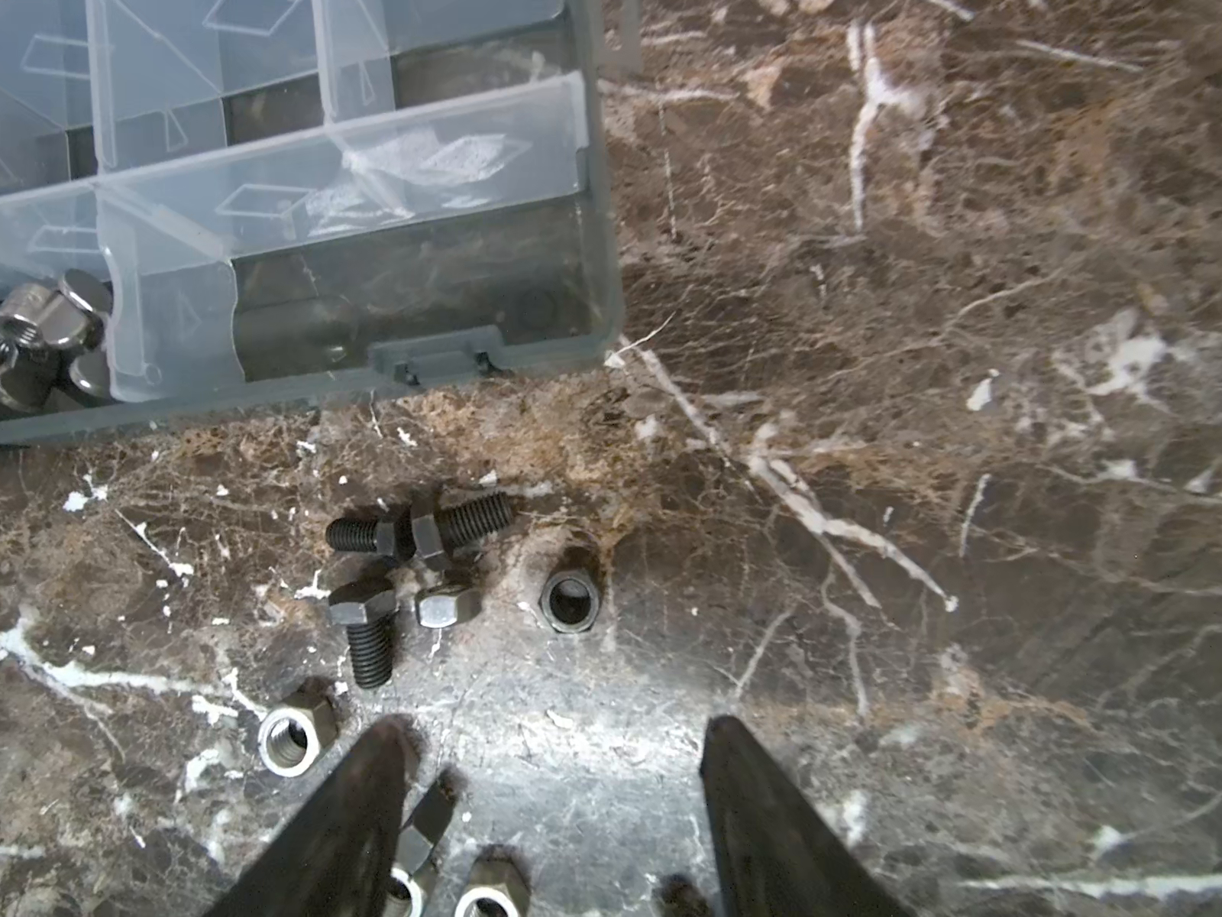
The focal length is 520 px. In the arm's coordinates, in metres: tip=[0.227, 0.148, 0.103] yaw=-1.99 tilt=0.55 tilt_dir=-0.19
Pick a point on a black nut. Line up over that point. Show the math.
Black nut: pixel (570, 602)
Where the gripper would land: (589, 630)
Gap right in the image ≈ -0.009 m
Gap up in the image ≈ 0.007 m
Image right, in the arm's axes = (cos(yaw), sin(yaw)) = (cos(-1.99), sin(-1.99)) = (-0.407, -0.913)
Image up, in the arm's axes = (-sin(yaw), cos(yaw)) = (0.913, -0.407)
Move = gap right * image right + gap up * image up = -0.009 * (-0.407, -0.913) + 0.007 * (0.913, -0.407) = (0.010, 0.005) m
Target = tip + move = (0.227, 0.148) + (0.010, 0.005) = (0.237, 0.153) m
Length of the move = sqrt(0.010^2 + 0.005^2) = 0.011 m
Lined up to begin with (within 0.02 m)? 0.011 < 0.02, so yes
